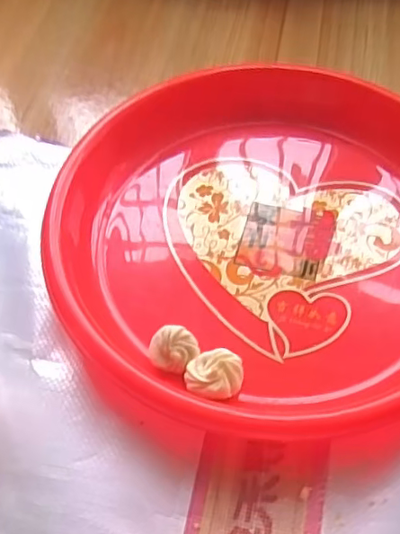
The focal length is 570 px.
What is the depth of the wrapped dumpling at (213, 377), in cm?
33.6
